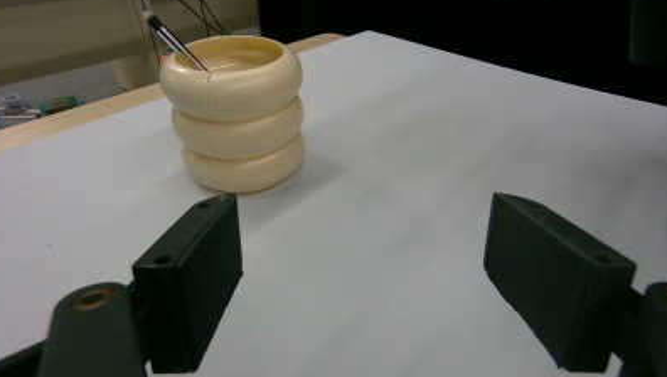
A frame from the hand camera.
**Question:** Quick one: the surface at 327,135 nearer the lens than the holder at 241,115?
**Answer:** no

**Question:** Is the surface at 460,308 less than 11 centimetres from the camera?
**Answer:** no

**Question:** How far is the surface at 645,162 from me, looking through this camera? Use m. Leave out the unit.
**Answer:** 0.346

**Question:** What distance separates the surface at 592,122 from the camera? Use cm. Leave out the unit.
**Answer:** 40.7

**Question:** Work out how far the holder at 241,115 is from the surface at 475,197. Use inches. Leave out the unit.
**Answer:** 7.7

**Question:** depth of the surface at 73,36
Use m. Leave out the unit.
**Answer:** 1.334

